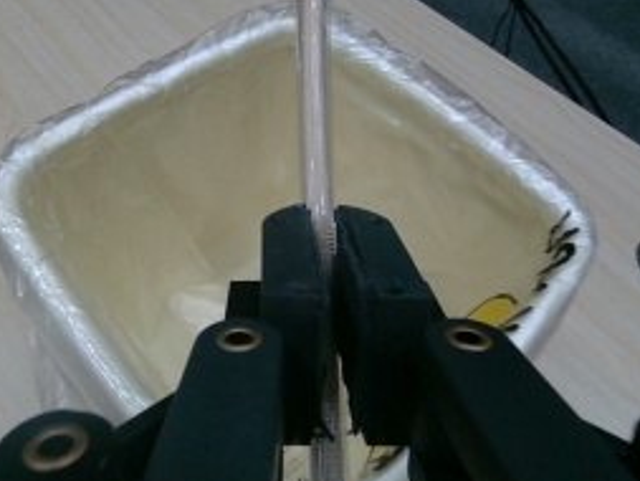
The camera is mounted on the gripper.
what is distance of point <393, 155> to the camera
Report lengths in metres. Digits only. 0.251
What distance separates point <72, 297> from the camera (metres)? Digits only. 0.152
At which pixel can you see the straw, and how far away, in metres? <312, 64>, 0.119 m
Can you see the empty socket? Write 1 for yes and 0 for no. 0
